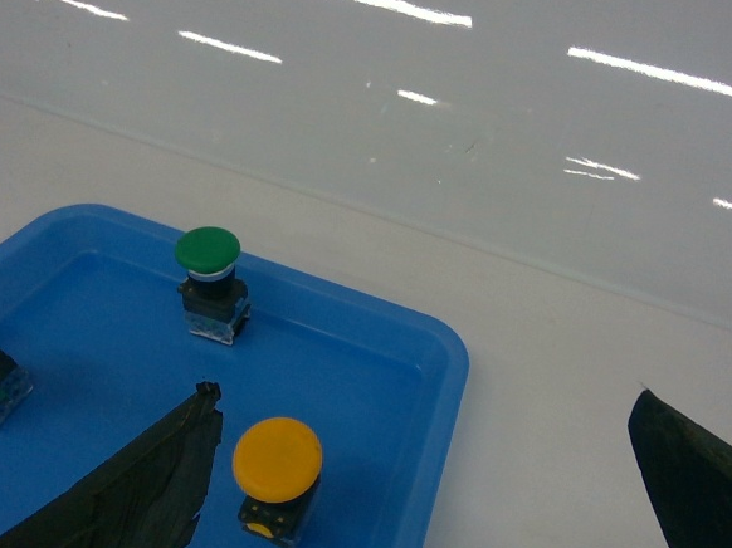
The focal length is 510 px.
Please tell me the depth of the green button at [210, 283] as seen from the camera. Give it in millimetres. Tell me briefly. Close to 304 mm.
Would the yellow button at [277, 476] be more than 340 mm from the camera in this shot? no
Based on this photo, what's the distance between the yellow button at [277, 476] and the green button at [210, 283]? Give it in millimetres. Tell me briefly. 137 mm or so.
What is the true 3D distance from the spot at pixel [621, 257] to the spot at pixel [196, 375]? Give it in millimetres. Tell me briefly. 365 mm
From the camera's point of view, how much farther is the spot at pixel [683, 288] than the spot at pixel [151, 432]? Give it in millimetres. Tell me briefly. Estimated 353 mm.
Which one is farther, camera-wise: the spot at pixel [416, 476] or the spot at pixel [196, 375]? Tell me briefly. Probably the spot at pixel [196, 375].
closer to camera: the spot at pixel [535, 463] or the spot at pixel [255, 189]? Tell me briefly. Going with the spot at pixel [535, 463].
